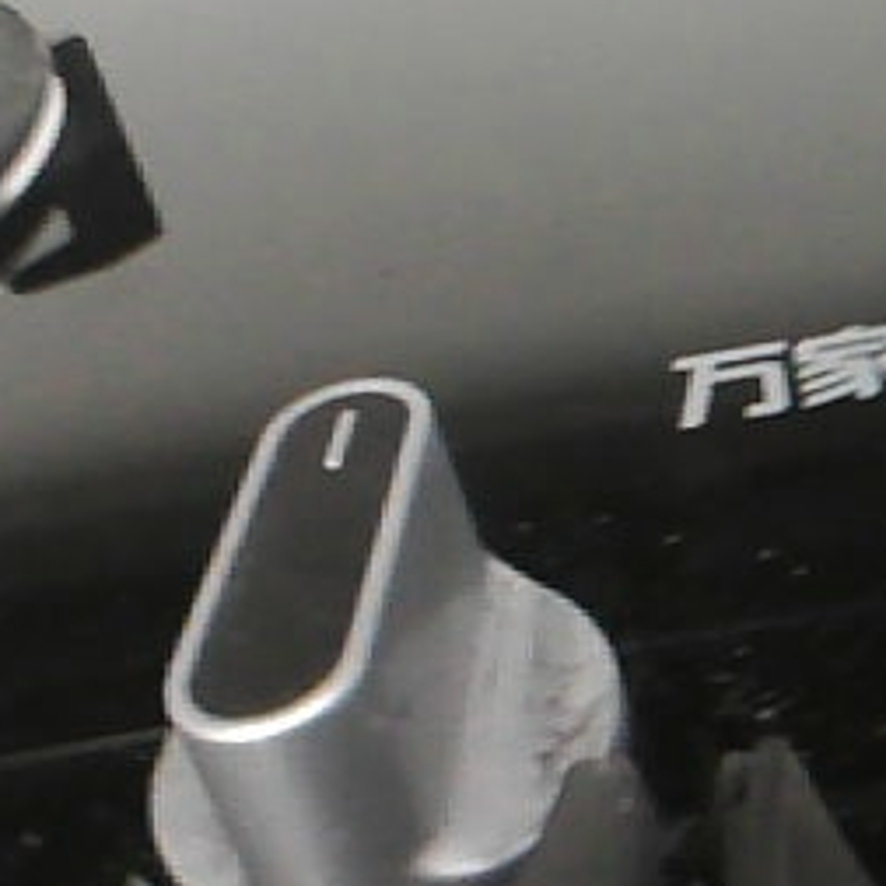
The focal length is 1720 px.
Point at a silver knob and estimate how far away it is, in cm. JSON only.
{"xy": [386, 698], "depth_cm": 13.4}
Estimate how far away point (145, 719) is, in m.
0.193
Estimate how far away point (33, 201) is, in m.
0.311
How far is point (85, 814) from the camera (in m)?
0.183
